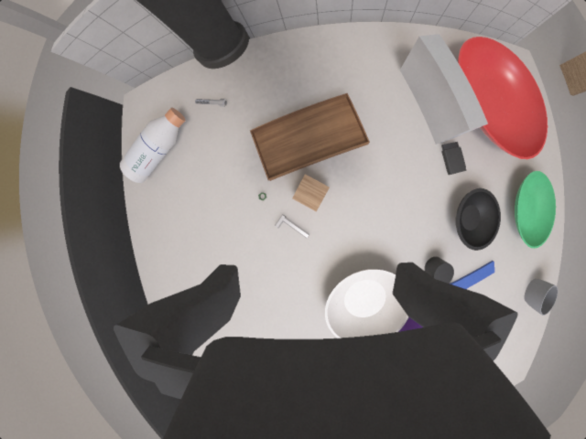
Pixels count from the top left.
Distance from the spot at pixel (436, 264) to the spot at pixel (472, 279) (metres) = 0.091
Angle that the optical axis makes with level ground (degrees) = 80
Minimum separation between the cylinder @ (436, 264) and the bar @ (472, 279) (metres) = 0.023
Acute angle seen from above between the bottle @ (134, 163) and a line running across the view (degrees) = 40
